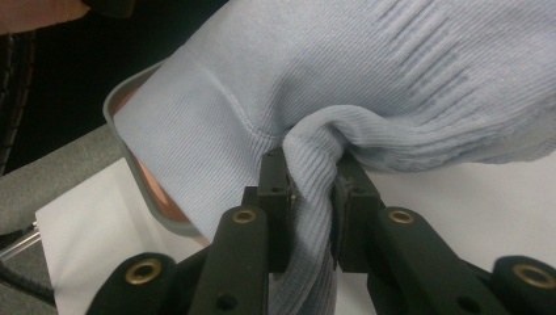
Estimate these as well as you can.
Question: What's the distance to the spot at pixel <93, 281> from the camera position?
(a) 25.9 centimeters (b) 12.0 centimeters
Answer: a

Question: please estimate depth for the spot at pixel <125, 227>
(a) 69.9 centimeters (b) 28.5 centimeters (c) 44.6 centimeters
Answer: b

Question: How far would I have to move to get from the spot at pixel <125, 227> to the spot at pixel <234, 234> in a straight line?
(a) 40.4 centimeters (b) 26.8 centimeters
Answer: b

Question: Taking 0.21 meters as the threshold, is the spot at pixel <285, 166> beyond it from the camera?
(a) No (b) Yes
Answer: a

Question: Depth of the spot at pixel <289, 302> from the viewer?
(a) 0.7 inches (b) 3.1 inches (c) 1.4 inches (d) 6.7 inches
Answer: b

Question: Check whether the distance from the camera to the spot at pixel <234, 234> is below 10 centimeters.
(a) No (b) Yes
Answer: b

